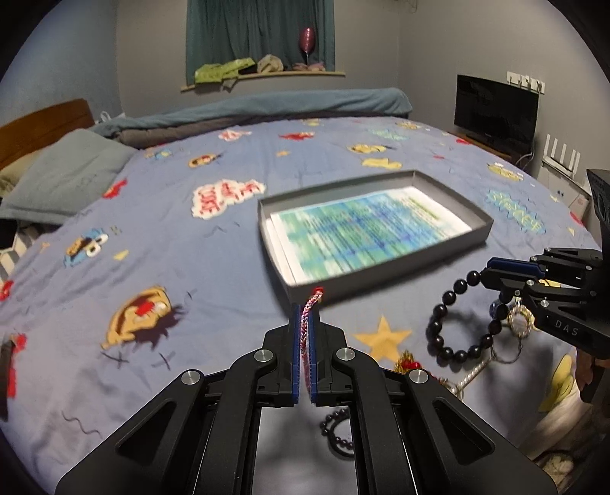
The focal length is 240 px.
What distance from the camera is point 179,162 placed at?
643 millimetres

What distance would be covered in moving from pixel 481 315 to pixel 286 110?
47.38 inches

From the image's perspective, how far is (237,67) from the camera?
5.236ft

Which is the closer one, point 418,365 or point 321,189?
point 418,365

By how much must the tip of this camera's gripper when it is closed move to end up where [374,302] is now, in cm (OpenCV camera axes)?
(6.8, 1.5, 8.6)

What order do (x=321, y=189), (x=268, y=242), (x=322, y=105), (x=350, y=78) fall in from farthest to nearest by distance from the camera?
1. (x=350, y=78)
2. (x=322, y=105)
3. (x=321, y=189)
4. (x=268, y=242)

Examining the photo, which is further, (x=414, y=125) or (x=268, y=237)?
(x=414, y=125)

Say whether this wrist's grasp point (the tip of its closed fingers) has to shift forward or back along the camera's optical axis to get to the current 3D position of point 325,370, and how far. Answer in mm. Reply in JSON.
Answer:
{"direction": "back", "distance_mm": 60}

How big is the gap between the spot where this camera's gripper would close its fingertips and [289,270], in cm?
13.2

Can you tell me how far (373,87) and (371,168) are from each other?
2307 millimetres

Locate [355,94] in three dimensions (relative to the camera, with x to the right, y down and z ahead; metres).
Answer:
(0.286, -0.889, 1.091)

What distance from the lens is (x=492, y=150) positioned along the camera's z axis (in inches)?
41.71

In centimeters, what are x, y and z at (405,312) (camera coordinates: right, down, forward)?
(9.6, 5.9, 20.6)

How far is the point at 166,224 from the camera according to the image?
35.9cm

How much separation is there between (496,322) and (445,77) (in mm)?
2187

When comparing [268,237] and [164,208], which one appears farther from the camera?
[164,208]

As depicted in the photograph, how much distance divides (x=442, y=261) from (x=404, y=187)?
7.95 inches

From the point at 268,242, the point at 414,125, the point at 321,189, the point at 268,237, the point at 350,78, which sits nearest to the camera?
the point at 268,242

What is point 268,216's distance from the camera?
1.165ft

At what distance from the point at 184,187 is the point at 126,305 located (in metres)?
0.34

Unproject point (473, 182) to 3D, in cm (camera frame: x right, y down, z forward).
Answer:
(39.8, -16.4, 43.5)

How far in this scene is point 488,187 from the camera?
1.360 feet

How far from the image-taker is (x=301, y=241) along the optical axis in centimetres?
30.2

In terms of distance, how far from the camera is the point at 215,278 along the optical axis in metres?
0.26

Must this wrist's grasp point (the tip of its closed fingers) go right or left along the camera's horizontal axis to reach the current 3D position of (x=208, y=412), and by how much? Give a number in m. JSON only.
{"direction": "left", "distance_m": 0.029}

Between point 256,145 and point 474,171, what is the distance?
0.68m

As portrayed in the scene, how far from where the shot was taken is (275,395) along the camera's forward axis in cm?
5.9
